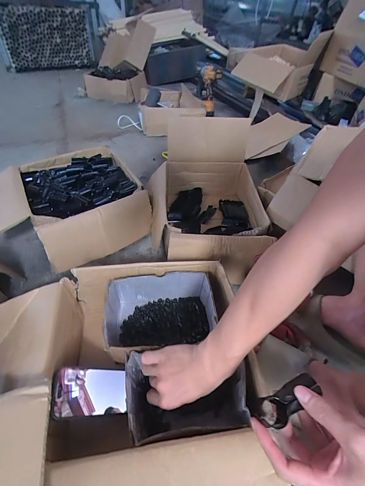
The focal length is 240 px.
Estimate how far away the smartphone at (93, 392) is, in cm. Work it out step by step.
Edge pixels: (52, 395), (126, 395)
True span across the line of sight ≈ 12.1 cm
Span in pixels = 126 - 52 = 74 px
Distance from the camera = focal length × true span / span in pixels = 240 × 12.1 / 74 = 39.2 cm
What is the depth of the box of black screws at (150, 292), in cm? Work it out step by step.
Edge pixels: (104, 317), (217, 317)
True span across the line of sight ≈ 23.4 cm
Span in pixels = 217 - 104 = 113 px
Distance from the camera = focal length × true span / span in pixels = 240 × 23.4 / 113 = 49.7 cm
